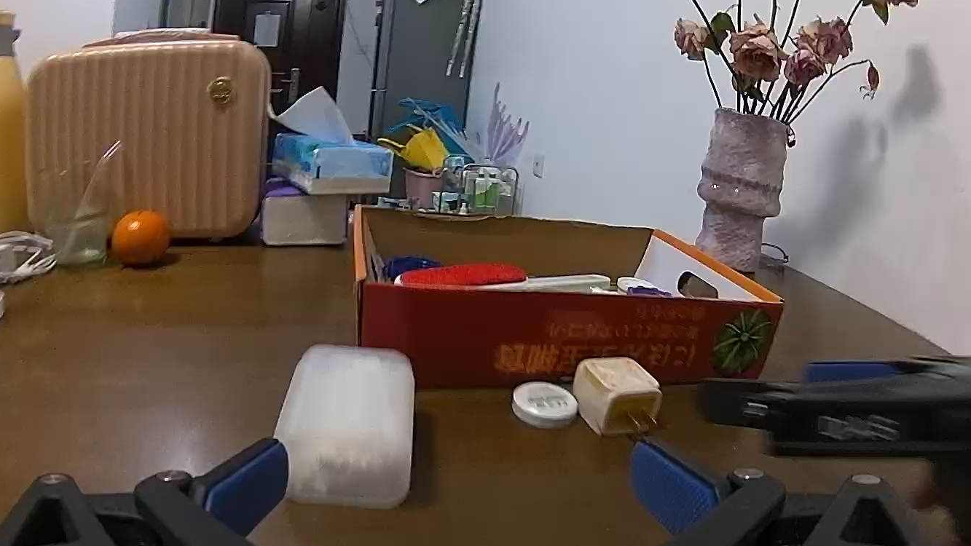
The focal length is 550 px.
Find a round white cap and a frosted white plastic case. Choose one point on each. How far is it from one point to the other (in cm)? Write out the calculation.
Round white cap: pixel (543, 404), depth ≈ 32.0 cm
Frosted white plastic case: pixel (348, 424), depth ≈ 23.0 cm
Difference across the image ≈ 9.8 cm
Depth difference = 32.0 - 23.0 = 9.0 cm
Straight-line distance = √(difference across the image² + depth difference²) = √(9.8² + 9.0²) = 13.3 cm
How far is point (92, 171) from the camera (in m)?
0.474
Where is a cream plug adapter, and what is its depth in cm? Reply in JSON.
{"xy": [615, 395], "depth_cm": 29.9}
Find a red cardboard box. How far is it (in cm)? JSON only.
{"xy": [567, 341], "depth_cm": 34.1}
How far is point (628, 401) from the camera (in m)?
0.302
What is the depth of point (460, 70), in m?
2.948
